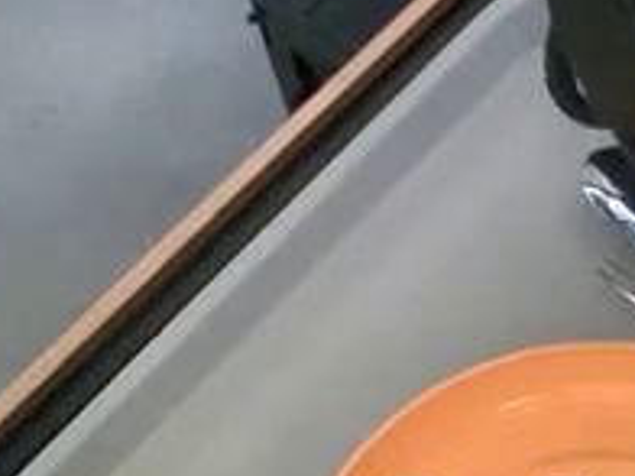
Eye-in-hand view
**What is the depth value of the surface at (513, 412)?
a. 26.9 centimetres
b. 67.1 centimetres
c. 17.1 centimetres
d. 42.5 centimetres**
d.

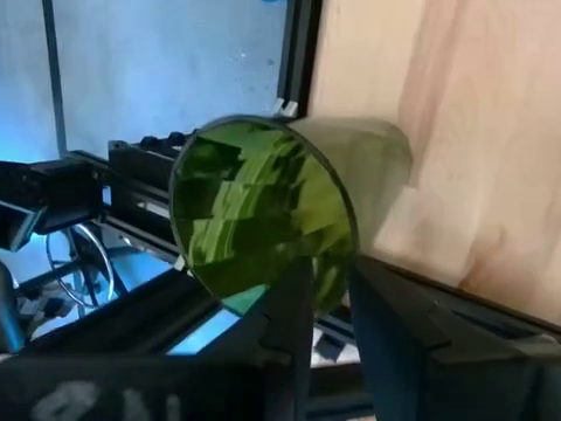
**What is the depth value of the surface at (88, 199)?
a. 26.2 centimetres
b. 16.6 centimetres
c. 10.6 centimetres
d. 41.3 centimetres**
d.

